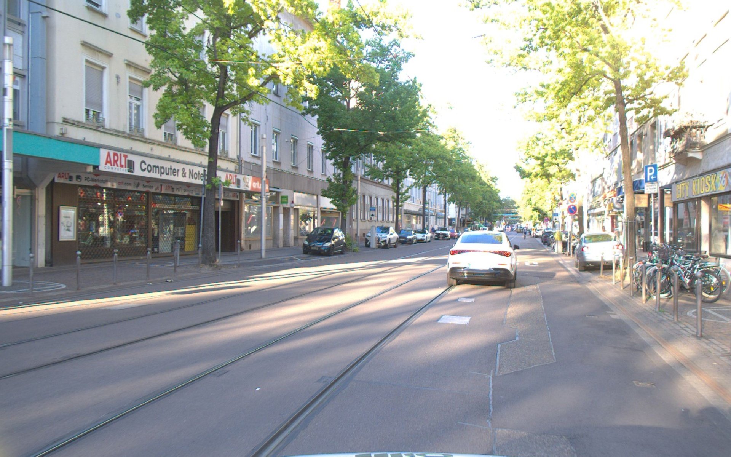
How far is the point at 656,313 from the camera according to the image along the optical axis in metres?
11.8

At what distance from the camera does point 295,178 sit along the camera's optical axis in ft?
143

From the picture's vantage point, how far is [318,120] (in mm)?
42756

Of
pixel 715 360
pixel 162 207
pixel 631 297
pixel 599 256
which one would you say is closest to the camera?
pixel 715 360

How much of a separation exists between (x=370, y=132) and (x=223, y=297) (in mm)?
25569

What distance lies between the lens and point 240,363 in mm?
6839

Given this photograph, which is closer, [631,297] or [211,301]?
[211,301]

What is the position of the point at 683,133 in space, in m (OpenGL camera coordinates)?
(13.38, 3.74, -26.33)

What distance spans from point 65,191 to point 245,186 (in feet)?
35.5

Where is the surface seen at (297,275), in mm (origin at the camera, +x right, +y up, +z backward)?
(-2463, -1587, -20419)

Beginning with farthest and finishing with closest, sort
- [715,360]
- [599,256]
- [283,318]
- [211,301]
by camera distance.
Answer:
[599,256]
[211,301]
[283,318]
[715,360]

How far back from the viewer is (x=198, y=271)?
843 inches

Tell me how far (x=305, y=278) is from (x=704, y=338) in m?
12.2

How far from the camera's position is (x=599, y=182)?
6109cm

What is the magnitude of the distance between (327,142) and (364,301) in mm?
28900

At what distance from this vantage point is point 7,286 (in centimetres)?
1547

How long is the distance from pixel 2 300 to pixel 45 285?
2.65 meters

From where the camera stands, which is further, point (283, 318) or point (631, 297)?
point (631, 297)

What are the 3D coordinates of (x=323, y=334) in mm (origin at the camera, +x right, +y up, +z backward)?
(-681, -1474, -8705)

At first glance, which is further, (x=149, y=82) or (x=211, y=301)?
(x=149, y=82)

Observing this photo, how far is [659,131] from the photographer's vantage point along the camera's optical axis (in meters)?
33.6

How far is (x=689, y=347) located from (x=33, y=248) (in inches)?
784

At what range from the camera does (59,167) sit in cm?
2059
